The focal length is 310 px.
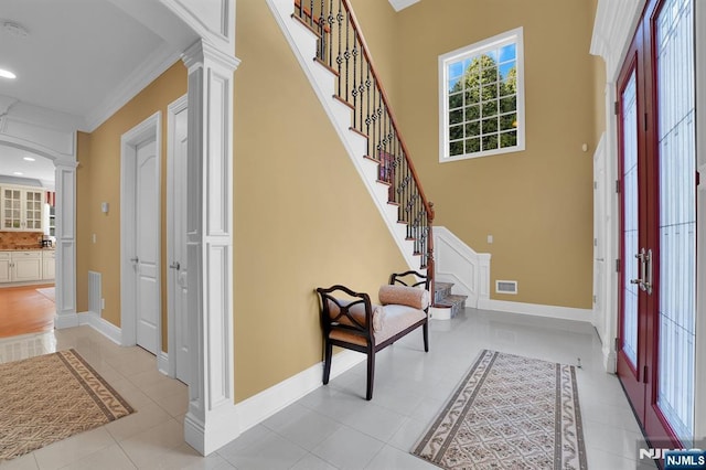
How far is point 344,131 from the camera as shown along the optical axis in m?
2.97

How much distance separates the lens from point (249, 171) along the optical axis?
208 centimetres

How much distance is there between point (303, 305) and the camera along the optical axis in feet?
8.18

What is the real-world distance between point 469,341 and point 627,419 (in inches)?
64.0

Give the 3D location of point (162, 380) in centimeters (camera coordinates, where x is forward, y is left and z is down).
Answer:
(272, 168, 128)

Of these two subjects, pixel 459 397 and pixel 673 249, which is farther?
pixel 459 397

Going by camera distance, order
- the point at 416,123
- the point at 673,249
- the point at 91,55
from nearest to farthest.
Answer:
the point at 673,249 → the point at 91,55 → the point at 416,123

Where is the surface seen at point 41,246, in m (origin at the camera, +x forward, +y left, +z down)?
(8.61, 8.73, 0.32)

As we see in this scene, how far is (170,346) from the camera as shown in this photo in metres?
2.74

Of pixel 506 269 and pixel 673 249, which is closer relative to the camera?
pixel 673 249

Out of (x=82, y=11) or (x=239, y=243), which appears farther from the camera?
(x=82, y=11)

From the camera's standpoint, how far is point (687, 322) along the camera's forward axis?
144 centimetres

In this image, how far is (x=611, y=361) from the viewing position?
2748 mm

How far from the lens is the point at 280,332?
2.28 m

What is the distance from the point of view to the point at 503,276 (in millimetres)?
5027

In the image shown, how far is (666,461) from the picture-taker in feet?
4.60

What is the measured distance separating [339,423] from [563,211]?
14.5 feet

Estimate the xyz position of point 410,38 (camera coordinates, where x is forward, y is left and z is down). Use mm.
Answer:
(6246, -1177, -4003)

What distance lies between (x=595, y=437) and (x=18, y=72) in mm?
5913

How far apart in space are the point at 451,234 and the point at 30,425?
5.39 meters

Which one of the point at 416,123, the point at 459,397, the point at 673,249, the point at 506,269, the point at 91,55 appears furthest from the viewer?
the point at 416,123

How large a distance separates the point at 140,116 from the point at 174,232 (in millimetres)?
1527

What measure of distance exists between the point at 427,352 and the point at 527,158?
3.55m
